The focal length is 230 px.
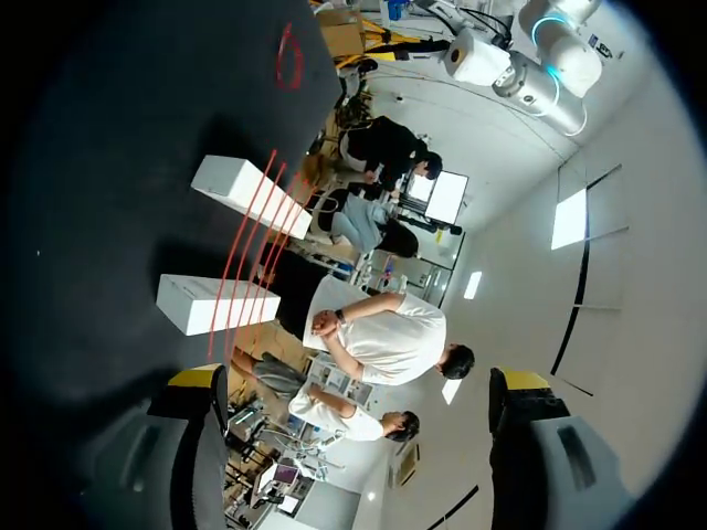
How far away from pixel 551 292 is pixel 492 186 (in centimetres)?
226.0

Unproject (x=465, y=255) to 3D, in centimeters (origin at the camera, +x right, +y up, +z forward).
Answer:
(263.7, 36.1, 537.4)

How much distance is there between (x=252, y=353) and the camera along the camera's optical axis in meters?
2.234

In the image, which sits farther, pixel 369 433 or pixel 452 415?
pixel 452 415

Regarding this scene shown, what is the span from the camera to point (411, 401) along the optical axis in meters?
4.432

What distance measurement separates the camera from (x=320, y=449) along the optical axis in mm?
2111

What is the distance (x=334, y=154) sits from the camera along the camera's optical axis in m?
2.220

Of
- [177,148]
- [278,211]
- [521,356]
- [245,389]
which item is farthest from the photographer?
[245,389]

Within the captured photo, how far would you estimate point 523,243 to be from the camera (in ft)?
9.133

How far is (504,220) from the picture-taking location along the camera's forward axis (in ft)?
12.782

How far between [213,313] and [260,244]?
0.270 metres

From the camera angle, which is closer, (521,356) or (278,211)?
(278,211)

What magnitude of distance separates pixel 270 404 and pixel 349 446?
225.6 centimetres

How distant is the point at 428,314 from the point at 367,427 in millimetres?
850

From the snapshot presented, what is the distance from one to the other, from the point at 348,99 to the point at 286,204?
209.4 centimetres

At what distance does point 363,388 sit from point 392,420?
130.25 inches

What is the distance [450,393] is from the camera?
3185 millimetres

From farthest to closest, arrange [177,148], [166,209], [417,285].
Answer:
[417,285] → [166,209] → [177,148]

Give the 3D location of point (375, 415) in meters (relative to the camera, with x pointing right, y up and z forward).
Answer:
(0.336, -3.173, 4.360)

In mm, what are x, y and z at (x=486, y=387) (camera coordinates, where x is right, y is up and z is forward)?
(1539, -1417, 2260)

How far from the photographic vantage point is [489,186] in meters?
3.325

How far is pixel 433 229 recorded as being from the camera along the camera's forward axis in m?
3.423
